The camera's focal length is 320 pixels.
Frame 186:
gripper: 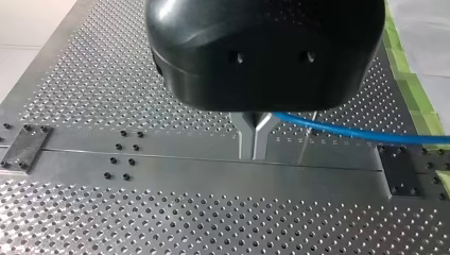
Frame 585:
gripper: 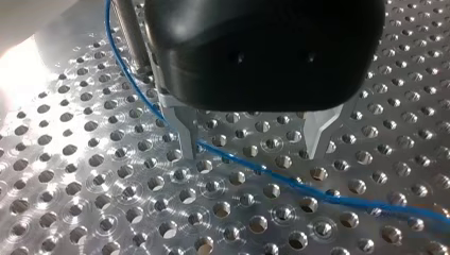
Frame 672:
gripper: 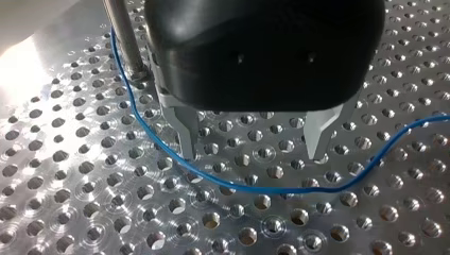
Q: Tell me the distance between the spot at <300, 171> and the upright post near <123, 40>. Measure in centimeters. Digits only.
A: 13.9
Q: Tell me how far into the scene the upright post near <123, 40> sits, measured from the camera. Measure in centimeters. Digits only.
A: 21.0
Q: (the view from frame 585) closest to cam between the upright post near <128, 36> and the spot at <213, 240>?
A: spot at <213, 240>
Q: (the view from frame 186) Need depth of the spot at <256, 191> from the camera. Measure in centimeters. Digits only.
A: 50.6
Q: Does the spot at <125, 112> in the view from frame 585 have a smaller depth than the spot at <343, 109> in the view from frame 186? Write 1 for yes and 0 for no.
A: 1
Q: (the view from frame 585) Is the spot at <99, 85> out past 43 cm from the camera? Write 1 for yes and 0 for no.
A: 0
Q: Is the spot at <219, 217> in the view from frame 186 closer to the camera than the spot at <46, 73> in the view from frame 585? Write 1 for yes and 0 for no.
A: 0
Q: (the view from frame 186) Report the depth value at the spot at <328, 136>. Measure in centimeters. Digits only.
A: 58.2
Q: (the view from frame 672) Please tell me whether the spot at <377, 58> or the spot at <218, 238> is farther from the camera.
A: spot at <377, 58>
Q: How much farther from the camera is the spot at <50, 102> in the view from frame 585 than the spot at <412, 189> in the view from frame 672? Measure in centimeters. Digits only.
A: 5.0
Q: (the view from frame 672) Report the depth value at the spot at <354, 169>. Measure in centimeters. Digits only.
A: 18.2
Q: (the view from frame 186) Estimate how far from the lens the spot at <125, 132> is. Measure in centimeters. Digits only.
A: 57.7
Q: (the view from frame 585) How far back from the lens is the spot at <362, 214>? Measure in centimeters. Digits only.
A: 16.2
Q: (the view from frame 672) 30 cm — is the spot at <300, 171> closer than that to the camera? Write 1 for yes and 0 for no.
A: 1
